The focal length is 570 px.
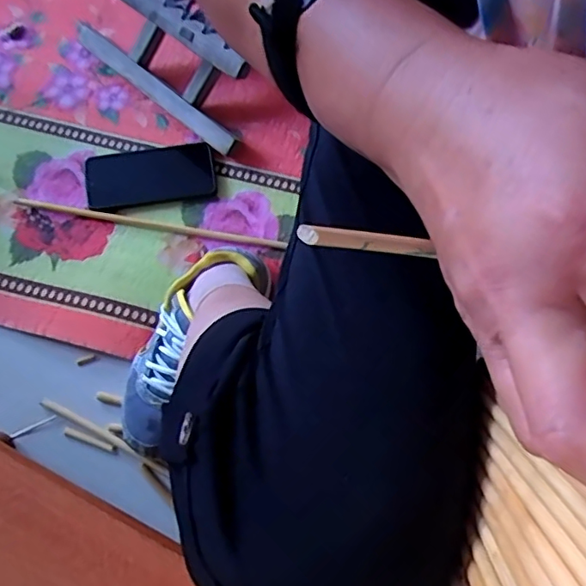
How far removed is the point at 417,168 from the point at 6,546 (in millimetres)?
376

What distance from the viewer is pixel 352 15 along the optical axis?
0.688 feet

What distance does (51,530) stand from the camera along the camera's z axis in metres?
0.391

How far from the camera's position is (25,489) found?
39.5cm

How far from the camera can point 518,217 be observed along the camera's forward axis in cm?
14.5

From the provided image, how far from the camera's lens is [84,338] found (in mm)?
638

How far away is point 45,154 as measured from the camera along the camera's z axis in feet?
2.244

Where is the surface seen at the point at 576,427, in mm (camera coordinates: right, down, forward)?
(66, 31, 132)

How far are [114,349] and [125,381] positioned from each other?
4.2cm

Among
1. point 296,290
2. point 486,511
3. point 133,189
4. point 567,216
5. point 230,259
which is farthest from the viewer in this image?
point 133,189

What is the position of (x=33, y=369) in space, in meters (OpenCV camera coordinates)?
(-0.287, 0.084, 0.628)

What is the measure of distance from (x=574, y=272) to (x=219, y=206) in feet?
1.937

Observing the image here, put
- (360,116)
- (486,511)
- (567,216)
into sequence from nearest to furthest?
(567,216), (360,116), (486,511)

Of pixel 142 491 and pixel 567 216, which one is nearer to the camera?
pixel 567 216

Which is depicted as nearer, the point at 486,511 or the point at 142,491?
the point at 486,511

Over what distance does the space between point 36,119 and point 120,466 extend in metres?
0.421

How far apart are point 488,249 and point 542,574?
0.117m

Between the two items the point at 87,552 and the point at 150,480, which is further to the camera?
the point at 150,480

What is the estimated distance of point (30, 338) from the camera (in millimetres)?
636

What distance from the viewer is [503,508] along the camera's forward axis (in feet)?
0.763

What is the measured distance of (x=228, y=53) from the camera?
59.9 centimetres

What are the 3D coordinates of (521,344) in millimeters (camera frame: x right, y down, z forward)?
(59, 13, 145)

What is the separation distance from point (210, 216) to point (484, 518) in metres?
0.519
